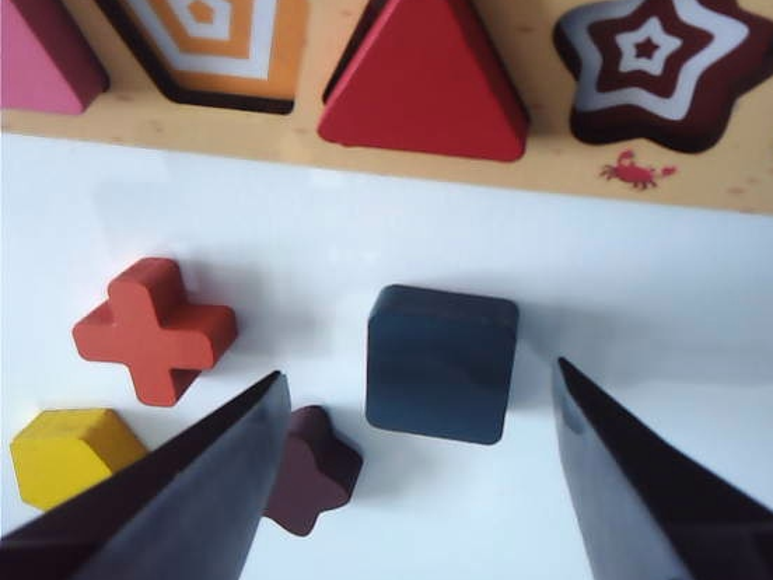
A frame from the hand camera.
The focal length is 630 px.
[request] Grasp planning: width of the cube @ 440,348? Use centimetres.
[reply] about 3.2cm
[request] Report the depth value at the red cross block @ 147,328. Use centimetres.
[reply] about 14.6cm
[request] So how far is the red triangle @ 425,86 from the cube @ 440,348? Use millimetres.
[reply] about 59mm
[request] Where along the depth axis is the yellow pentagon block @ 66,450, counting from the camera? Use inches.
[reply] about 6.6in
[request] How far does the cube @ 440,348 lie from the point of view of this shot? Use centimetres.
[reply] about 13.8cm
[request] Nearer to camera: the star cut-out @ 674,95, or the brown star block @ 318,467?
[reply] the star cut-out
